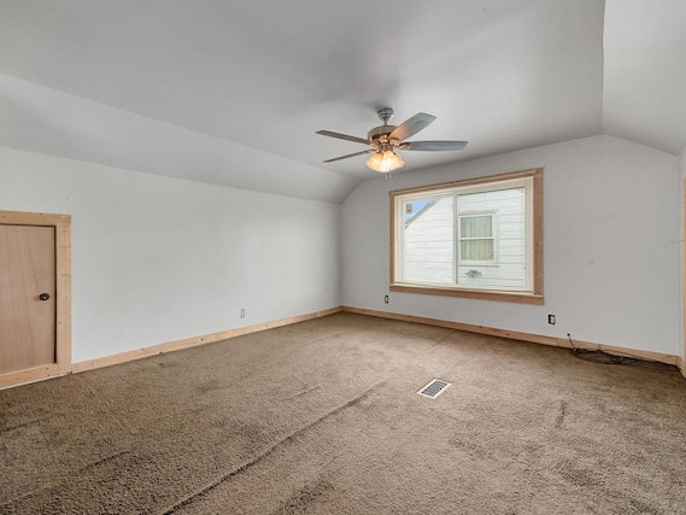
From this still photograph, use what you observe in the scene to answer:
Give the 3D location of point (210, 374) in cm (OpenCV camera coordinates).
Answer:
(-144, 126, 338)

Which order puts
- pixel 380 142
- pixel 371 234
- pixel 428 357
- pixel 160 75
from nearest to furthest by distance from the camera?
pixel 160 75, pixel 380 142, pixel 428 357, pixel 371 234

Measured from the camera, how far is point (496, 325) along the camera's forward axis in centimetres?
485

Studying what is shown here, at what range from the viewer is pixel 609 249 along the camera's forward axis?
158 inches

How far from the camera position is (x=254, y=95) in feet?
9.14

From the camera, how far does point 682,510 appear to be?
1663 millimetres

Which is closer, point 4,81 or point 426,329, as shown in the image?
point 4,81

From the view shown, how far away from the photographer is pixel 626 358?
12.6 feet

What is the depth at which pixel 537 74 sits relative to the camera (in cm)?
260

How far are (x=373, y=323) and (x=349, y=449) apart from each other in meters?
3.58

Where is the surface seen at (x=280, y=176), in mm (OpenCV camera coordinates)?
(-1015, -1292, 5089)

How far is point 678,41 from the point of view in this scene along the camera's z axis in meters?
1.94

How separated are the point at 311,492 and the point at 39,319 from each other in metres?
3.45

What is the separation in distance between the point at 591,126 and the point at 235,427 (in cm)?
471

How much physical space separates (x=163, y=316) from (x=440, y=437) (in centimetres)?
361

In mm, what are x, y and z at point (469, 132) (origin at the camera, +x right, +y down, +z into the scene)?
(1473, -1469, 3834)

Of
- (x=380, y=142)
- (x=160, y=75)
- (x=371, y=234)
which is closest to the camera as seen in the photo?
(x=160, y=75)

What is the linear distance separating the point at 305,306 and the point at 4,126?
465cm

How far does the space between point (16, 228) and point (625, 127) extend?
250 inches

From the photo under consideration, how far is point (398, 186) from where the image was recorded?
5916 mm

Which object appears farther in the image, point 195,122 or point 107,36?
point 195,122

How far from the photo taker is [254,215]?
207 inches
